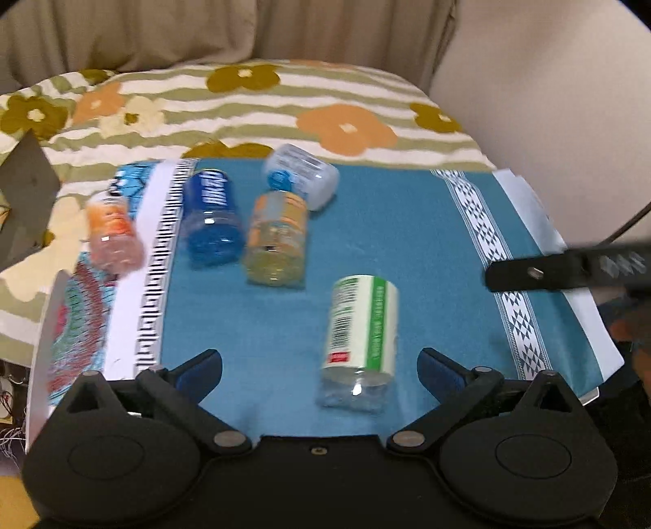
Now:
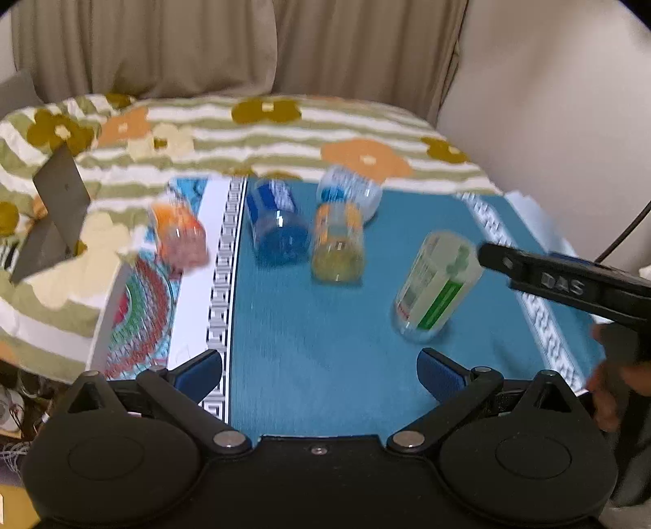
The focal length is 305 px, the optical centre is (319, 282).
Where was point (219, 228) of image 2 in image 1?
[157, 224]
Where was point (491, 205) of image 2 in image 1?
[475, 186]
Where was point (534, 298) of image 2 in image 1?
[515, 299]
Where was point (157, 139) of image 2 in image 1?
[128, 115]
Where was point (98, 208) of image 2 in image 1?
[66, 193]
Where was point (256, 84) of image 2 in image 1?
[235, 50]
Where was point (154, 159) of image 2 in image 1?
[123, 136]
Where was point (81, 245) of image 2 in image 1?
[49, 235]
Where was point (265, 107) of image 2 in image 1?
[242, 73]
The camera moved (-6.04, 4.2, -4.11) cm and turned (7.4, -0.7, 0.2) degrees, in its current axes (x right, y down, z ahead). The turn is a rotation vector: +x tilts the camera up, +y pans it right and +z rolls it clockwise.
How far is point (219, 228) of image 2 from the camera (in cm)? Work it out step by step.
Same point in image 1: (157, 224)
Lens distortion: too large to triangulate
Depth: about 37.4 cm
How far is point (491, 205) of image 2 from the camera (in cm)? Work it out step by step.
Same point in image 1: (475, 186)
Lens distortion: too large to triangulate
Depth: about 52.0 cm
